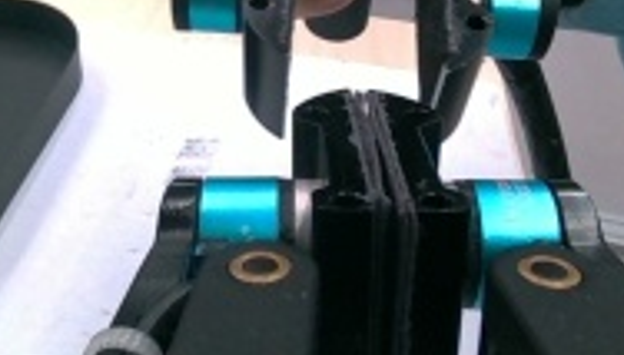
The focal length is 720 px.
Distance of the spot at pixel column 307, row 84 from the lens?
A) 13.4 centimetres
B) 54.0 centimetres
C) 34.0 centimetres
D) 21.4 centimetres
B
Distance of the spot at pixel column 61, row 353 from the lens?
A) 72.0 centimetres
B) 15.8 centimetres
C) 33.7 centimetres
C
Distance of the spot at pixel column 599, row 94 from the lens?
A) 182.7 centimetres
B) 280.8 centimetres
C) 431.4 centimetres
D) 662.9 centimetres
A
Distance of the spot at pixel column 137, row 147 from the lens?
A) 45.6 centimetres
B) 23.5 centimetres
A
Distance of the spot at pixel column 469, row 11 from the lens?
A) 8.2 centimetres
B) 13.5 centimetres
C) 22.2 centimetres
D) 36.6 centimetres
B
